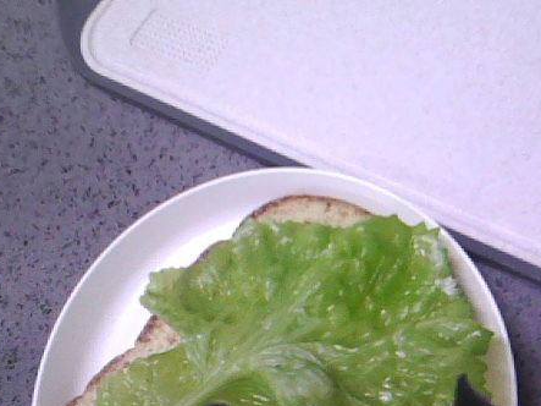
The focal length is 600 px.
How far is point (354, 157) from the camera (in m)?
0.267
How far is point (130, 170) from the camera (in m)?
0.290
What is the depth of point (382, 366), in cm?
19.3
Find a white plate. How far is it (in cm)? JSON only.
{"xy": [104, 317], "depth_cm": 25.4}
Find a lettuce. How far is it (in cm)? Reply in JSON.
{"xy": [334, 336], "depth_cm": 20.3}
